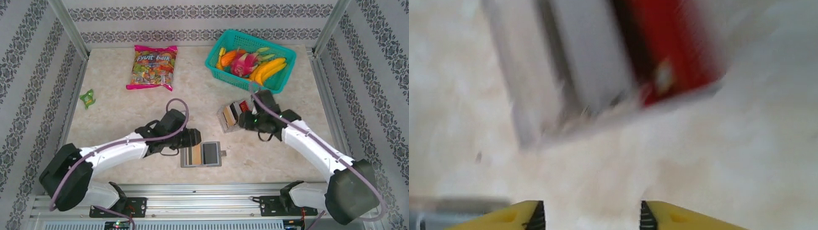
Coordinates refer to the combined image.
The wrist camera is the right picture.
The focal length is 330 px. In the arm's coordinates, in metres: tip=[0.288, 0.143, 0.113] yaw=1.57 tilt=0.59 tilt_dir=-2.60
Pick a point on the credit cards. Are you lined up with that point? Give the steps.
Credit cards: at (600, 29)
Spot straight below the gripper: (652, 160)
Error right in the picture ≈ -0.009 m
Error up in the picture ≈ 0.062 m
Picture right, in the arm's axes = (cos(yaw), sin(yaw)) = (cos(1.57), sin(1.57)) = (0.001, 1.000)
Picture up, in the arm's axes = (-sin(yaw), cos(yaw)) = (-1.000, 0.001)
Move = error right × picture right + error up × picture up = -0.009 × (0.001, 1.000) + 0.062 × (-1.000, 0.001) = (-0.062, -0.009) m
Goal = tip + move = (0.288, 0.143) + (-0.062, -0.009) = (0.226, 0.134) m
Distance to move = √((-0.062)² + (-0.009)²) = 0.063 m
Lined up (within 0.02 m)? 0.063 ≥ 0.02, so no
